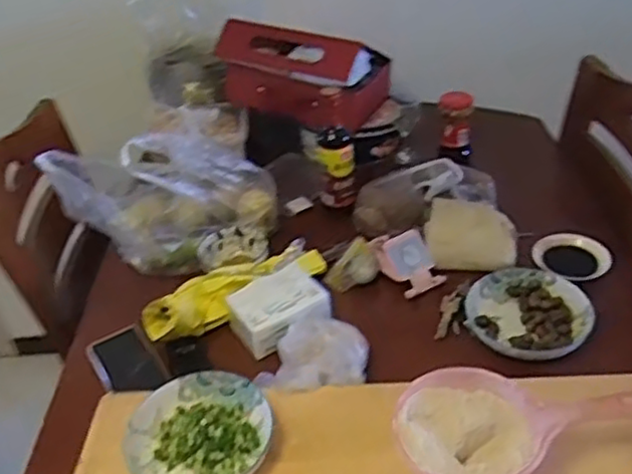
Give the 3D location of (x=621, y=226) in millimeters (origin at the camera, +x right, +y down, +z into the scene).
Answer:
(531, -18, 1188)

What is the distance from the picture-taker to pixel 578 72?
1.301 m

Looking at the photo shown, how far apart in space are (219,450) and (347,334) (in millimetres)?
223

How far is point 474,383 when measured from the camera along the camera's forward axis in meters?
0.777

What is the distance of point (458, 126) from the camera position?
1.293m

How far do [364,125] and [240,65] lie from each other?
27.3cm

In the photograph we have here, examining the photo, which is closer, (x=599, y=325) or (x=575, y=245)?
(x=599, y=325)

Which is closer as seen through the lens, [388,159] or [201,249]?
[201,249]

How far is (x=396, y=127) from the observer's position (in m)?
1.344

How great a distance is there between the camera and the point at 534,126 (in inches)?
55.40

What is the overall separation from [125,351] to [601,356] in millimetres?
862

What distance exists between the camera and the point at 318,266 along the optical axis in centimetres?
105.6

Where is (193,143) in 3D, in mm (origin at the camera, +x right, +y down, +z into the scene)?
(-199, -152, 1108)

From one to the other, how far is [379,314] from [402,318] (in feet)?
0.119

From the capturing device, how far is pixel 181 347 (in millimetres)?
993

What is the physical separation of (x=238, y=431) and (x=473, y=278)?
457 millimetres

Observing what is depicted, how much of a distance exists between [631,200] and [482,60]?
476 millimetres

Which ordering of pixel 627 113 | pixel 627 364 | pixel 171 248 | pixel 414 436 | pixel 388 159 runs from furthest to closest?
pixel 388 159 → pixel 627 113 → pixel 171 248 → pixel 627 364 → pixel 414 436

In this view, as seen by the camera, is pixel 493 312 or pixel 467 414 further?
pixel 493 312

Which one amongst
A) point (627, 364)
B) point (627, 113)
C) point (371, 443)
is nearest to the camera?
point (371, 443)

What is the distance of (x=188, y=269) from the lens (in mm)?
1127

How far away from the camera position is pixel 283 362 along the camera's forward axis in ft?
2.969

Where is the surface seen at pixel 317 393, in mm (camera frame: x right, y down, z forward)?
(1, 200, 875)
